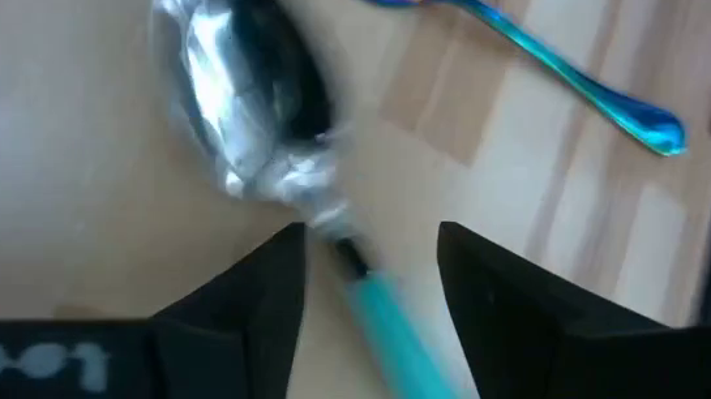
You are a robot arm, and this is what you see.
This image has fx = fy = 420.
If this photo were rotated 180 degrees, would the spoon near column 245, row 86 end up to the right or left of the fork near column 506, row 30?
(A) left
(B) right
Answer: B
To approach the fork near column 506, row 30 from the side facing the spoon near column 245, row 86, do I come in from the left or right, in the camera view?
(A) left
(B) right
Answer: A
